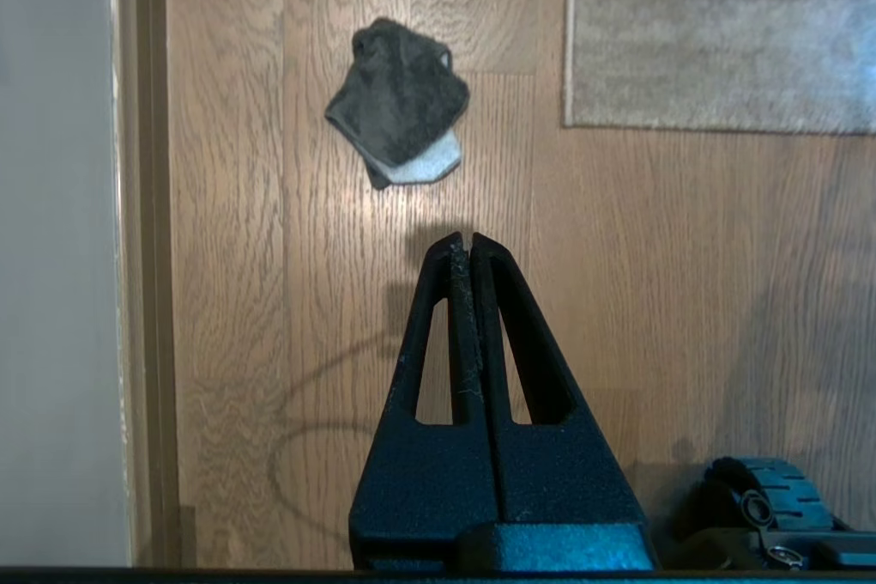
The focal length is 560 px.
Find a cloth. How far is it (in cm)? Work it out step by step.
Position in the image: (399, 98)
Edges: (374, 187), (430, 37)
Size in pixels = sqrt((430 - 374)**2 + (187 - 37)**2) = 160 px
True size ~ 15.3 cm
Depth = focal length * true size / size in pixels = 560 * 15.3 / 160 = 53.5 cm
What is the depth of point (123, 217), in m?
0.505
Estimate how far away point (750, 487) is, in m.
0.520
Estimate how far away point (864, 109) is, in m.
0.561
